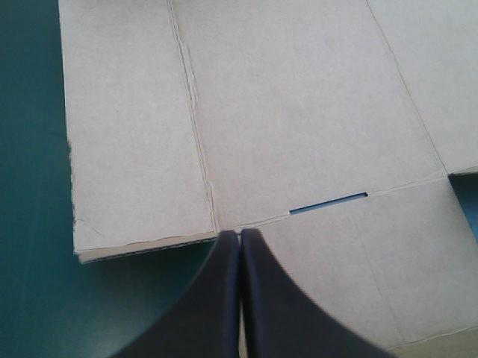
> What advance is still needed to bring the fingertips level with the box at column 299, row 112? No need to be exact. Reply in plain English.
Roughly 195 millimeters.
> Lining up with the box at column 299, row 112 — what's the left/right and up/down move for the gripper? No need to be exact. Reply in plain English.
The offset is 52 millimeters to the right and 2 millimeters up.
